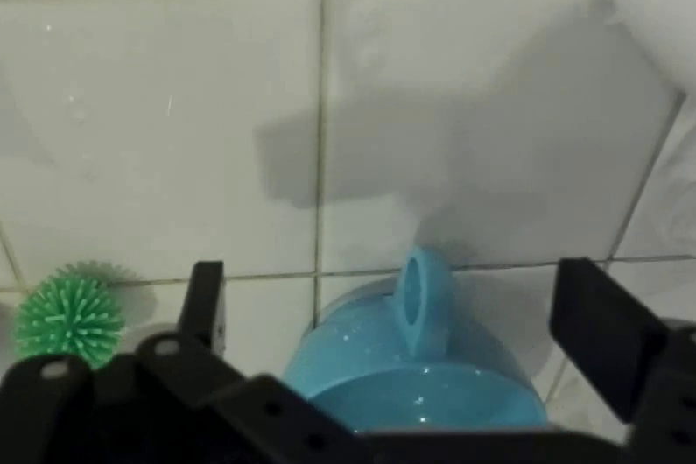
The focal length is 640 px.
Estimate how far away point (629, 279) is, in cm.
25.2
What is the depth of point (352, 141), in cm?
20.7
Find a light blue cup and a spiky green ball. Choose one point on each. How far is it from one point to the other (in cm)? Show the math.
Light blue cup: pixel (358, 344), depth ≈ 22.4 cm
Spiky green ball: pixel (68, 319), depth ≈ 22.1 cm
Offset across the image ≈ 10.0 cm
Depth offset = 22.4 − 22.1 = 0.3 cm
Distance = √(offset across the image² + depth offset²) = √(10.0² + 0.3²) = 10.0 cm
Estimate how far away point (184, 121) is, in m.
0.200
